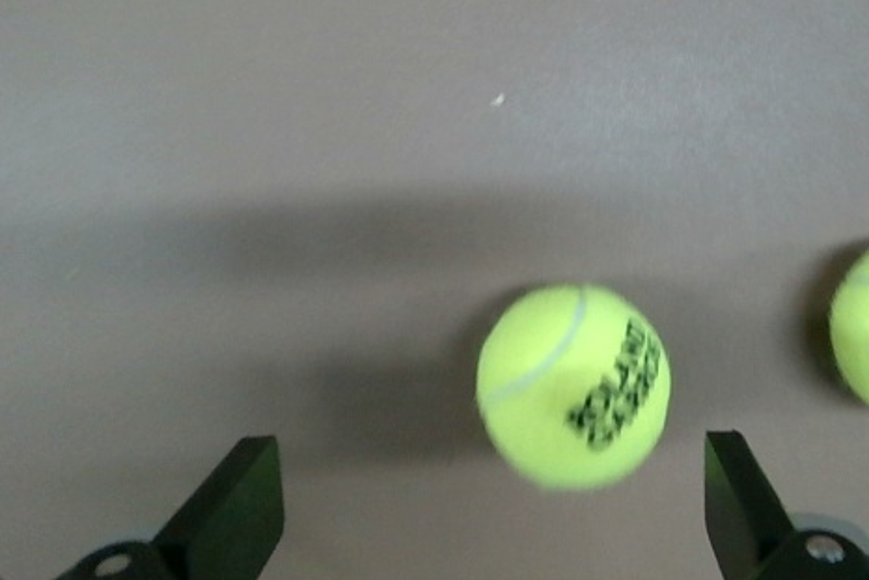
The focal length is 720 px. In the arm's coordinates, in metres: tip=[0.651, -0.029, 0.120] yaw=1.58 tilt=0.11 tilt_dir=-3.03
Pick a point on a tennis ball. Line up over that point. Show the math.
Tennis ball: at (571, 388)
Going straight down, the gripper lands at: (508, 369)
Error right in the image ≈ 0.020 m
Error up in the image ≈ -0.004 m
Image right, in the arm's axes = (cos(yaw), sin(yaw)) = (cos(1.58), sin(1.58)) = (-0.009, 1.000)
Image up, in the arm's axes = (-sin(yaw), cos(yaw)) = (-1.000, -0.009)
Move = error right × image right + error up × image up = 0.020 × (-0.009, 1.000) + (-0.004) × (-1.000, -0.009) = (0.004, 0.020) m
New position = tip + move = (0.651, -0.029) + (0.004, 0.020) = (0.655, -0.009) m
Length of the move = √(0.004² + 0.020²) = 0.02040 m
Lined up already (within 0.02 m)? 0.02040 ≥ 0.02, so no
